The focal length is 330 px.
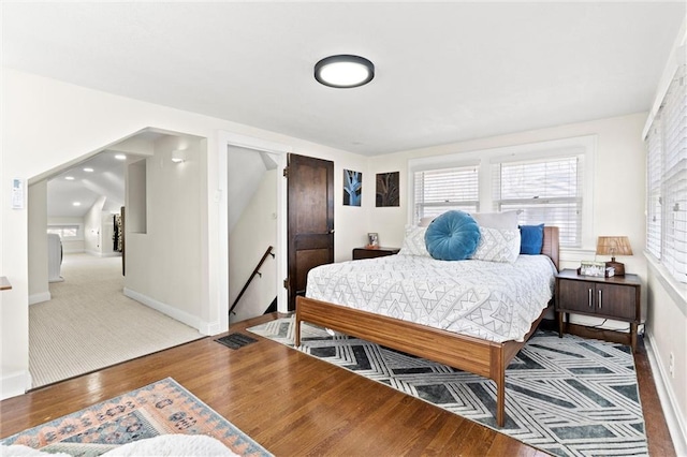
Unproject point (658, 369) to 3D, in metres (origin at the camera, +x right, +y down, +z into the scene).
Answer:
(2.33, 1.04, 2.42)

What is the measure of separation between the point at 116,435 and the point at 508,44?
3.23m

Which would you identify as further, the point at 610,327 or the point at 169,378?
the point at 610,327

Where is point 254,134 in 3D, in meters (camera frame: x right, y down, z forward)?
(-1.04, -1.10, 3.84)

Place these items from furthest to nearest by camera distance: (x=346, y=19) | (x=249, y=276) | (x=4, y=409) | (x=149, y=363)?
(x=249, y=276) → (x=149, y=363) → (x=4, y=409) → (x=346, y=19)

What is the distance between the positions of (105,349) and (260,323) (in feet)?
4.83

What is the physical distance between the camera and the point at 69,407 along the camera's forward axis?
6.93 feet

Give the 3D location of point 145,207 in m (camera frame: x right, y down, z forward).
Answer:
(-3.23, -0.34, 5.32)

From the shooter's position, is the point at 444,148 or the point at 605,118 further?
the point at 444,148

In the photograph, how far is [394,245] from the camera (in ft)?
17.4

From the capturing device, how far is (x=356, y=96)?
2848 millimetres

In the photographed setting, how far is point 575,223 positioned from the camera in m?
3.72

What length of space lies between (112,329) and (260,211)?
2230mm

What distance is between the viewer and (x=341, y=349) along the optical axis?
3037mm

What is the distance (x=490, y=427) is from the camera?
6.24ft

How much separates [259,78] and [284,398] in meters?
2.33

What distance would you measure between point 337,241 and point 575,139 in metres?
3.24

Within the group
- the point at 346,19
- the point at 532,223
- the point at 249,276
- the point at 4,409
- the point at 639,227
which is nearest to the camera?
the point at 346,19

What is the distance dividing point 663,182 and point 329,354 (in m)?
2.88

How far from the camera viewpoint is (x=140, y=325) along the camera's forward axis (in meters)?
3.74

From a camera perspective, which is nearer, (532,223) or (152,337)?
(152,337)

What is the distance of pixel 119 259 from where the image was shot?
9891 millimetres

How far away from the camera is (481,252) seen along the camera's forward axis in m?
3.44
